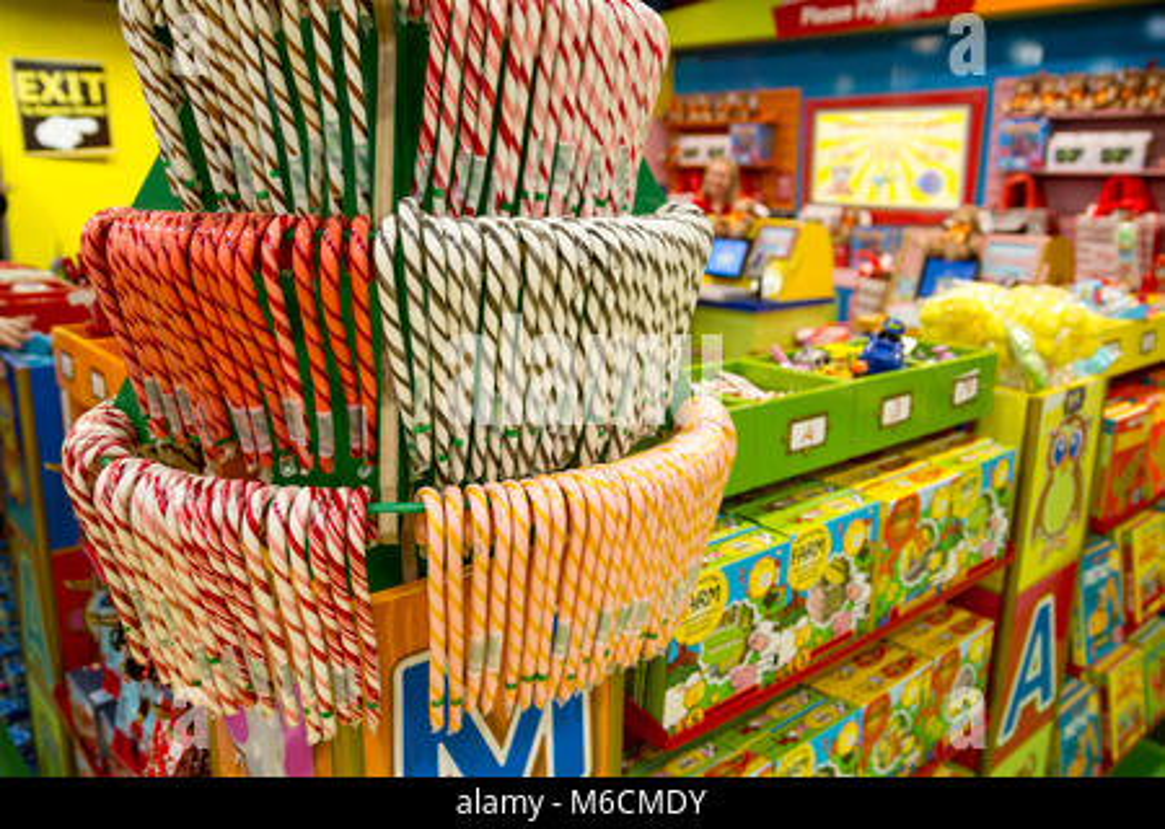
Q: Find the distance between the toy box at pixel (x=726, y=630) and the camera.
(A) 0.4 m
(B) 0.8 m
(C) 1.4 m
A: C
